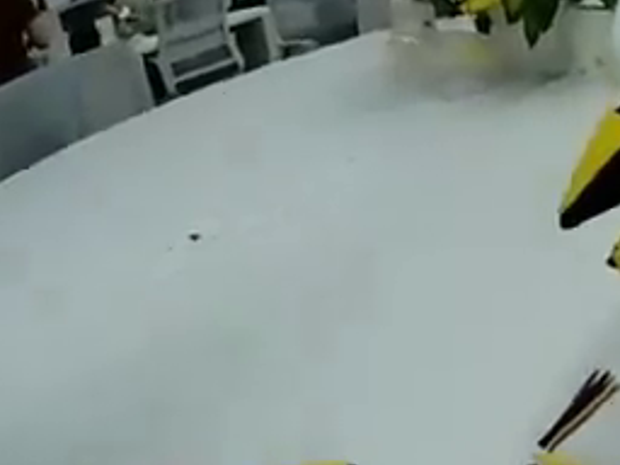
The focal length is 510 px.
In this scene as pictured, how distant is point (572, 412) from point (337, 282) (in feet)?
0.621

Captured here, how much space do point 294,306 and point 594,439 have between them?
0.695 ft

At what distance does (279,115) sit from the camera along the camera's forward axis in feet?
2.493

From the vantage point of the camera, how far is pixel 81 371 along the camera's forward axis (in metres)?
0.335

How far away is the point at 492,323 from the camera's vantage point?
29.1cm

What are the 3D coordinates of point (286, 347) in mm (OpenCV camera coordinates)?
(-16, 71, 316)

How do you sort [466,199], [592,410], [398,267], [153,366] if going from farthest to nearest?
[466,199]
[398,267]
[153,366]
[592,410]

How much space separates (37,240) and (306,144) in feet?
1.169

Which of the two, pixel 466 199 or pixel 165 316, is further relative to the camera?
pixel 466 199

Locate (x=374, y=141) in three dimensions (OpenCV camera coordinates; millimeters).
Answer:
(73, -106, 589)

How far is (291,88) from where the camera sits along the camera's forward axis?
907 millimetres

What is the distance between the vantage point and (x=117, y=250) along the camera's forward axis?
1.597 feet

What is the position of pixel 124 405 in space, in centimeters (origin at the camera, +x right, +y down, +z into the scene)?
(-12.3, 10.6, 29.9)

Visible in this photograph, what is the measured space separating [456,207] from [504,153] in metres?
0.121

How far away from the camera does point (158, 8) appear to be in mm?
2622

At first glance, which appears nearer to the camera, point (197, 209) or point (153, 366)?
point (153, 366)

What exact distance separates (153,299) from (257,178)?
21.1 cm

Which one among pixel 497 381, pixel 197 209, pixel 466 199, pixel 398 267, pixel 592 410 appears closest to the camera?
pixel 592 410

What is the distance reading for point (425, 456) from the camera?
8.82 inches

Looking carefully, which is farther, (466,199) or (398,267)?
(466,199)

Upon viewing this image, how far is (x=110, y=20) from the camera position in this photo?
15.461ft

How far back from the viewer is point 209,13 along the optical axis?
9.248 feet

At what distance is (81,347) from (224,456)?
17.1cm
